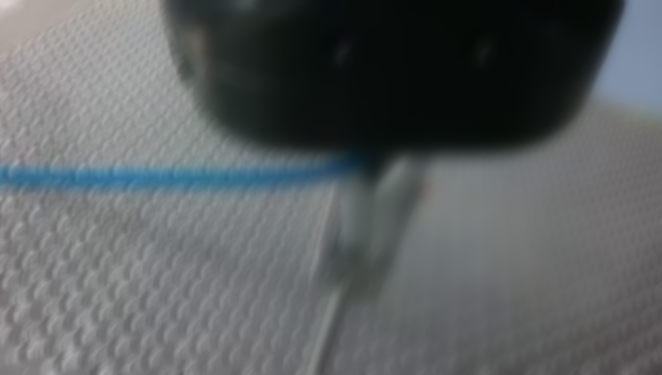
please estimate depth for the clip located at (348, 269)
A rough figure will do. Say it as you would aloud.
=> ten inches
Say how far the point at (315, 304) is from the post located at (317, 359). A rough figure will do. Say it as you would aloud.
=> four inches
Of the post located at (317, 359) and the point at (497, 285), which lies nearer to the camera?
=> the post located at (317, 359)
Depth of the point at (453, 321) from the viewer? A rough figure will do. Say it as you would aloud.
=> seventeen inches
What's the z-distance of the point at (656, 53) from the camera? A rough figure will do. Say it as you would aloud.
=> forty-two inches
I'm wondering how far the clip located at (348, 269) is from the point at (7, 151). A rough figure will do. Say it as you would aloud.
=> thirteen inches
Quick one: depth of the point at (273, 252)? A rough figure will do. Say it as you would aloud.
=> eighteen inches
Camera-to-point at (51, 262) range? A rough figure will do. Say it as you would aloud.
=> fifteen inches
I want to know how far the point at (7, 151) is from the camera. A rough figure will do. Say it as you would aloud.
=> nineteen inches
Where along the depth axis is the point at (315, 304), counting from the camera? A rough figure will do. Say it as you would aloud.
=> sixteen inches
